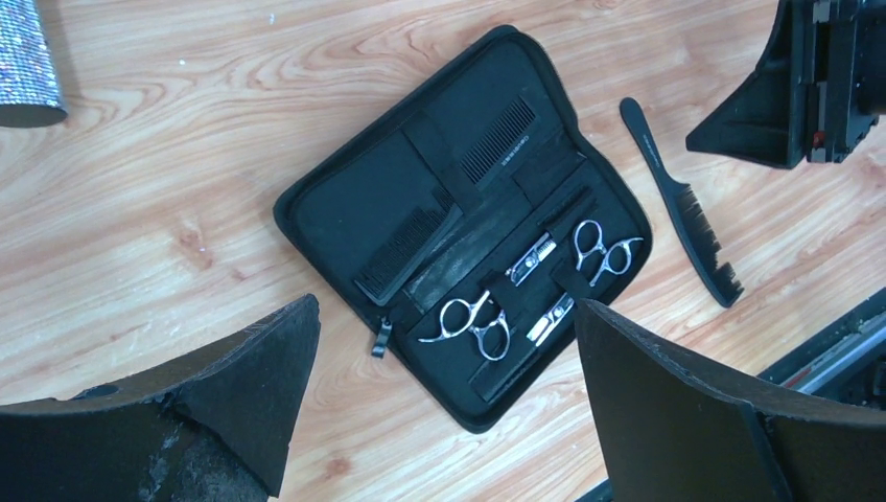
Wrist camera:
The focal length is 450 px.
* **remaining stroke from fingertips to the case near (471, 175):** 16.4 centimetres
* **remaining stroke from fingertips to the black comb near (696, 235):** 18.2 centimetres
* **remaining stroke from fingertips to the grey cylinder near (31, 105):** 12.5 centimetres
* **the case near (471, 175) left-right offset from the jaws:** right 1.5 centimetres
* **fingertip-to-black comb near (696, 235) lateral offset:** right 21.6 centimetres
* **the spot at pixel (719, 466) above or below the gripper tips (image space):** below
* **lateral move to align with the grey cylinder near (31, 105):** left 21.6 centimetres
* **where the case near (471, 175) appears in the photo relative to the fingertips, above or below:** above
